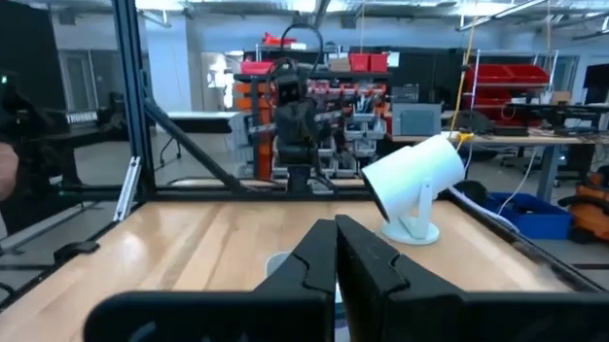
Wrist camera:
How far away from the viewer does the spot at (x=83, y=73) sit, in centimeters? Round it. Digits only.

452

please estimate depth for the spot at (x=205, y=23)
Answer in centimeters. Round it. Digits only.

479

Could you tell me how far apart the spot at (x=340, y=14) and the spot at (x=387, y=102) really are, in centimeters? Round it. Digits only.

289

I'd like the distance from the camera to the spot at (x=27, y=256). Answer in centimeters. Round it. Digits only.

197

